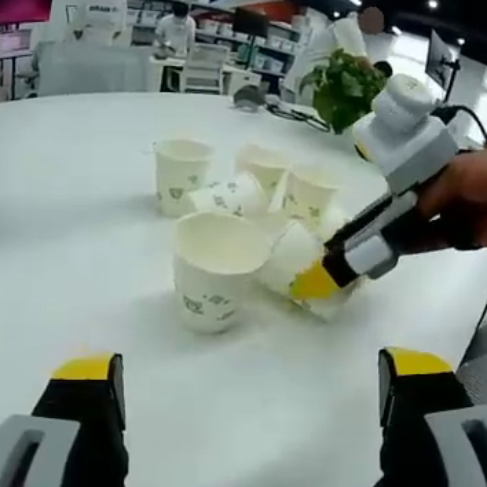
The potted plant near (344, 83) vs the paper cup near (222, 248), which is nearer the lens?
The paper cup
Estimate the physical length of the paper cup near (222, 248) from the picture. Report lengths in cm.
Roughly 9.8 centimetres
